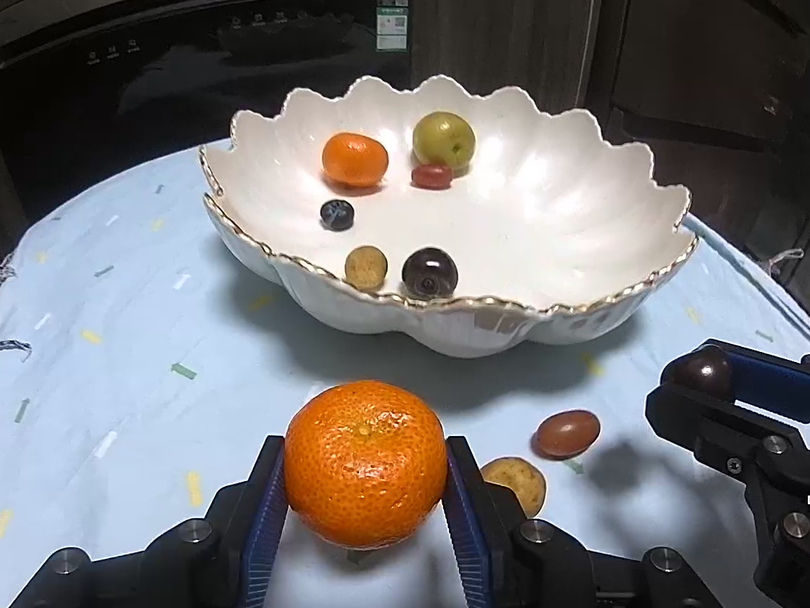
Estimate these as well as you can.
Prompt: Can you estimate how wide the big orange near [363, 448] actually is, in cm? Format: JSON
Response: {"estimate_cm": 4}

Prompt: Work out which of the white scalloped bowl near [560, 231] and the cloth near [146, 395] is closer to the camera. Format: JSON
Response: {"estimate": "cloth"}

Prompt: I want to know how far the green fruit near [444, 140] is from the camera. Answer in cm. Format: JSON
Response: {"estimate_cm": 30}

